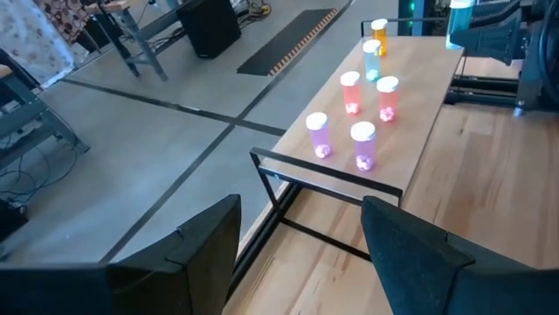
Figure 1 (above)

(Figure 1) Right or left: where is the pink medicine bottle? right
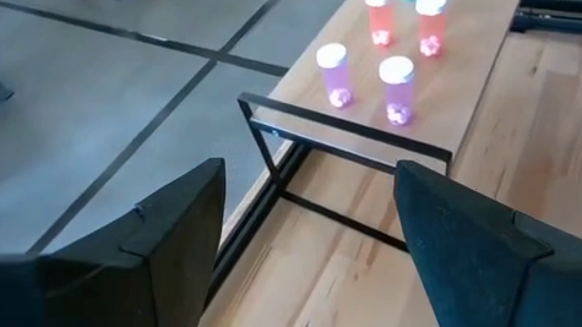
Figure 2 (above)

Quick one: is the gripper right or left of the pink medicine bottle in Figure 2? left
